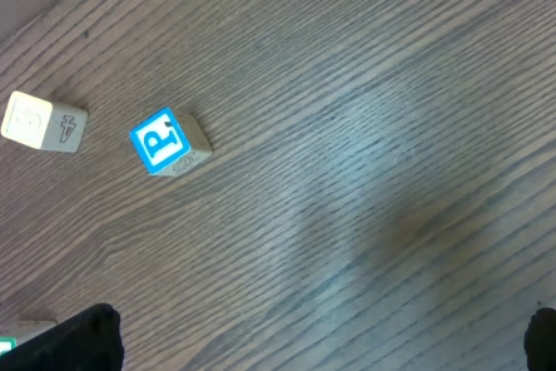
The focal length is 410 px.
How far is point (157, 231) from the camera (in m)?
0.27
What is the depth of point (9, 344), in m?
0.25
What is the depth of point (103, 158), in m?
0.27
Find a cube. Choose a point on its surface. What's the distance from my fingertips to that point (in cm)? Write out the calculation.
Where the fingertips would meet: pixel (332, 328), depth ~ 9.5 cm
Cube: pixel (43, 124), depth ~ 24.5 cm
Forward = object depth - fingertip depth = 24.5 - 9.5 = 15.0 cm
Right of the fingertips ~ -17.6 cm
Down from the fingertips ~ -6.8 cm
Distance = sqrt(forward**2 + right**2 + down**2) = sqrt(15.0**2 + (-17.6)**2 + (-6.8)**2) = 24.1 cm
